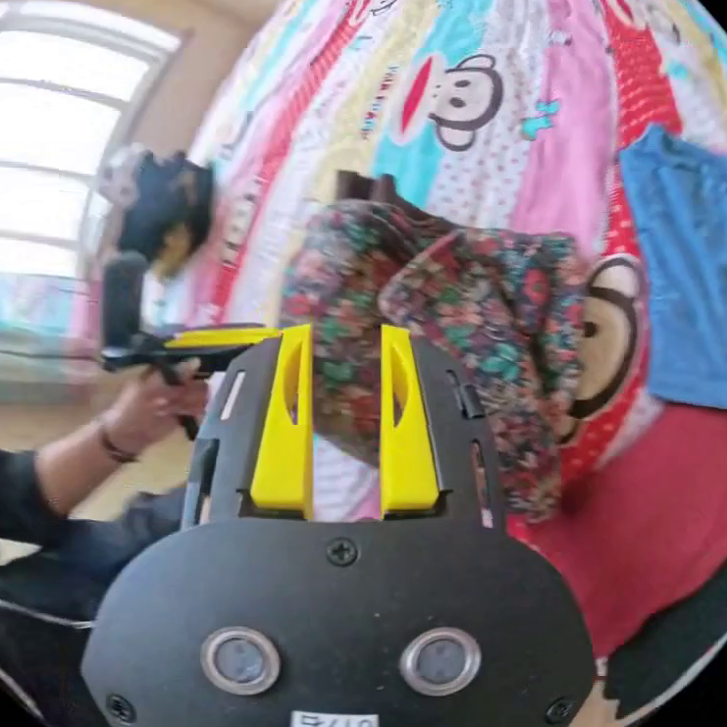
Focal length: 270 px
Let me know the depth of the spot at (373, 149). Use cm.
Somewhere near 29.4 cm.
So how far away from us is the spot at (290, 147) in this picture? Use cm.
I'd estimate 38.0 cm.
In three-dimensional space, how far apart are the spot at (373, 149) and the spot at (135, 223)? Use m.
Straight line: 0.520 m.
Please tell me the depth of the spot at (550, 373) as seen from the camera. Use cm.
The spot at (550, 373) sits about 20.1 cm away.
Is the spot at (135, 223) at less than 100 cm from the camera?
yes
